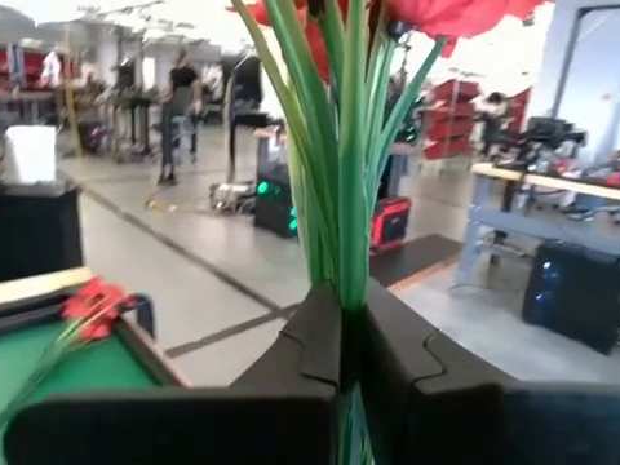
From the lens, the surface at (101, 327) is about 0.59 m away.
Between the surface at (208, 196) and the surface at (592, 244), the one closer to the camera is the surface at (592, 244).
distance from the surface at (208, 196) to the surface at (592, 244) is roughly 3.38 m
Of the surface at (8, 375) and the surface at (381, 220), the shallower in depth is the surface at (8, 375).
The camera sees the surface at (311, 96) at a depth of 0.09 m.
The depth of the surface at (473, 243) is 3.02 m.
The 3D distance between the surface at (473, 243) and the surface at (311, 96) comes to 3.15 m.
